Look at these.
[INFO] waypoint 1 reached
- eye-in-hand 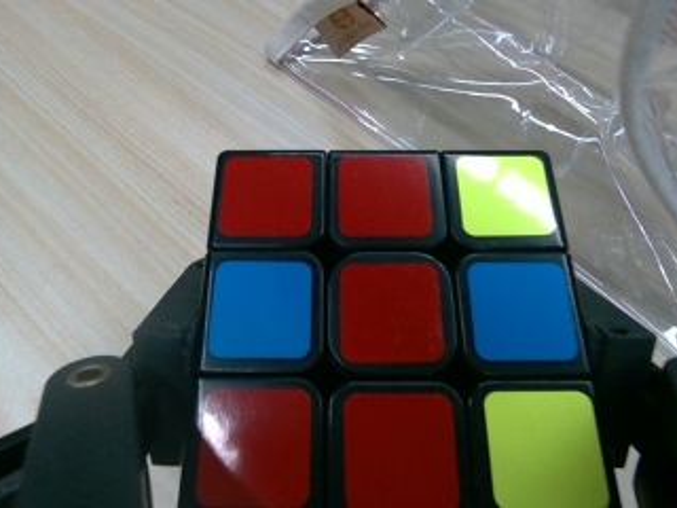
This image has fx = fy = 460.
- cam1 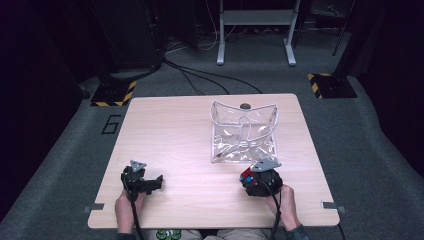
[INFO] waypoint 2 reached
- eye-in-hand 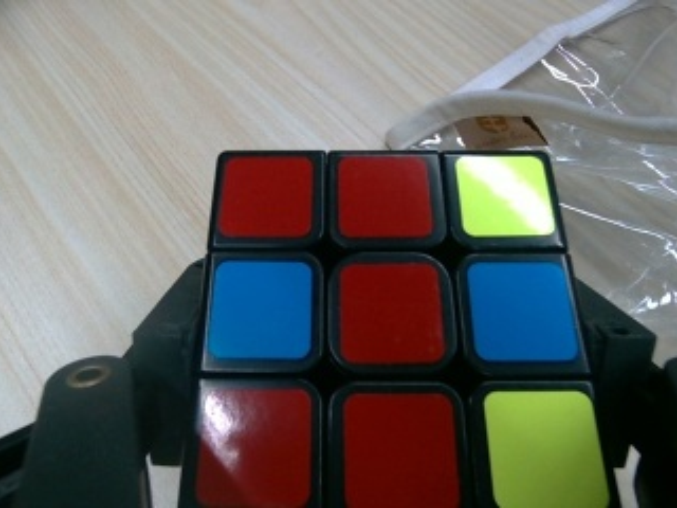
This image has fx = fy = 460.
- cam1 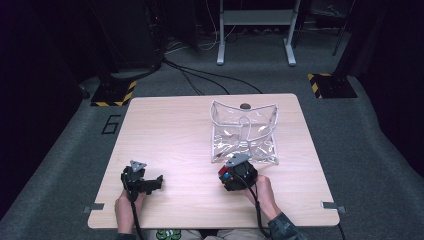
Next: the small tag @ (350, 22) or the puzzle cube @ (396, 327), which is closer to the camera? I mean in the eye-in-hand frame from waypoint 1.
the puzzle cube
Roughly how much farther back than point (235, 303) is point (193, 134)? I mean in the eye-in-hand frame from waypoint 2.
113 millimetres
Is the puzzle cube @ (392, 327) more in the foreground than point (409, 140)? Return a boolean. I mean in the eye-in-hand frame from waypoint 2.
true
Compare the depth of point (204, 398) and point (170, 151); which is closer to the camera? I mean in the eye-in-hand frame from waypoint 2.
point (204, 398)
